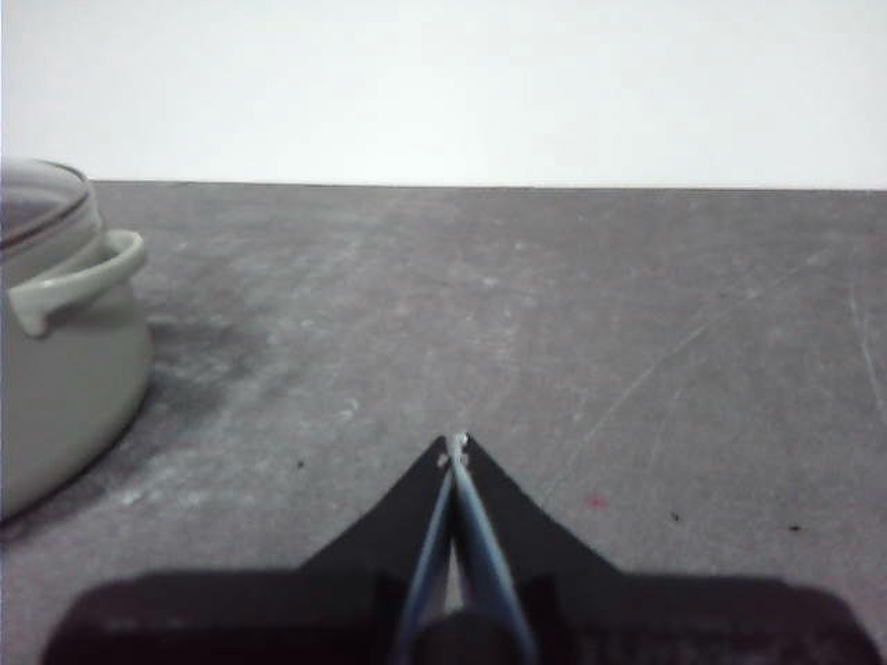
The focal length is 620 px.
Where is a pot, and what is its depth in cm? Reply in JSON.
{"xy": [63, 360], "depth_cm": 30.2}
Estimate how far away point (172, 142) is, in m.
0.838
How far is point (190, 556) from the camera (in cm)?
29.3
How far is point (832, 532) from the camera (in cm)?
28.6
